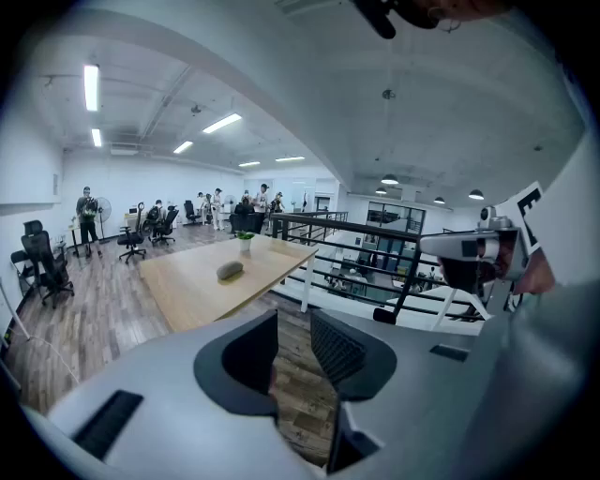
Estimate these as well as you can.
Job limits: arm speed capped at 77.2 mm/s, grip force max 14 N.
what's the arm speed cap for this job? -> 77.2 mm/s
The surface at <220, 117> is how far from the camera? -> 2.92m.
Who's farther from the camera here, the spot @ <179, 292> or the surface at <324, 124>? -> The surface at <324, 124>.
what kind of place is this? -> It's an open office-like space on an upper level, with a railing looking down to the floor below.
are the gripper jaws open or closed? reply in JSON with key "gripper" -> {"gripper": "open"}
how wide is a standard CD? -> 12 cm across
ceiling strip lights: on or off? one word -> on
